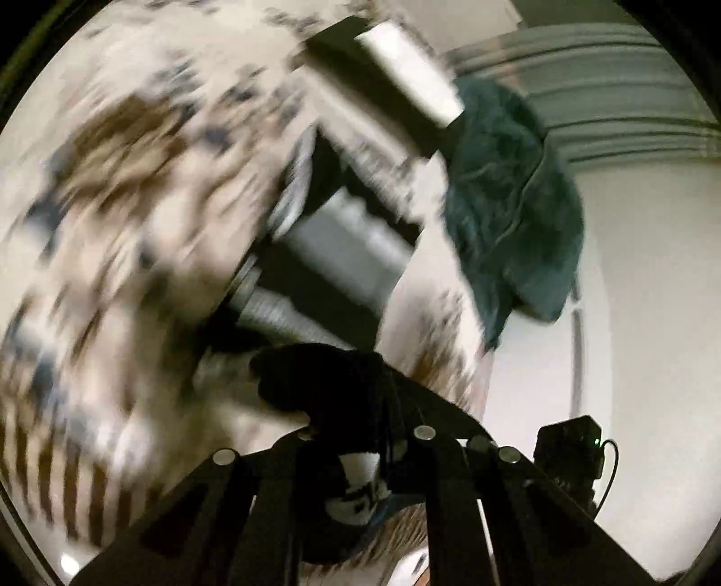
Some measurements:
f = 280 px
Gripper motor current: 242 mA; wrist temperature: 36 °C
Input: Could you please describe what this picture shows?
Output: A wrist or gripper camera looks down on a patterned bed-like surface with crumpled fabrics, including striped and teal pieces, while the black gripper holds a dark cloth with a white design.
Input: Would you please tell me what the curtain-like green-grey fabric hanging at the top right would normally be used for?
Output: Covering a window
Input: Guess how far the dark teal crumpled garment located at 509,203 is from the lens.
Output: 80.7 centimeters
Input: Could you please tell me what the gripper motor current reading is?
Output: 242 mA
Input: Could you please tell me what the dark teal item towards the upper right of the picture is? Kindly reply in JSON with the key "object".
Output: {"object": "crumpled teal cloth"}
